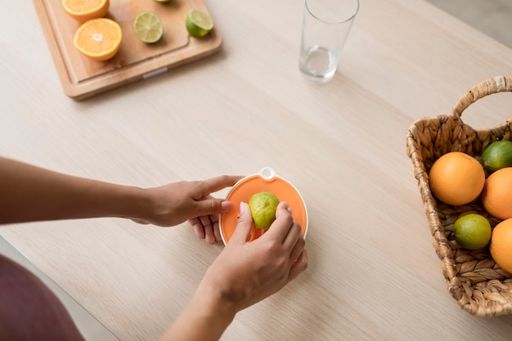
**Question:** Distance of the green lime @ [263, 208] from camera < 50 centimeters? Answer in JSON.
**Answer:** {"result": false}

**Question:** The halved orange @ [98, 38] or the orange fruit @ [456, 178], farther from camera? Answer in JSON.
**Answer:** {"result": "halved orange"}

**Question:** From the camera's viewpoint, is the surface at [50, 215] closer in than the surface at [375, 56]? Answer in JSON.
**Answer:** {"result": true}

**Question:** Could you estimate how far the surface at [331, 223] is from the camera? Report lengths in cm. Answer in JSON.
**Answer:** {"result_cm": 94.0}

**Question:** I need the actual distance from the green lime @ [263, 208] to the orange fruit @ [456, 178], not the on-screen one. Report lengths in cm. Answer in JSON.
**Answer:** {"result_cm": 26.4}

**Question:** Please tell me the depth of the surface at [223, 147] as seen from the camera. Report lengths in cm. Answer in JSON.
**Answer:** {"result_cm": 98.9}

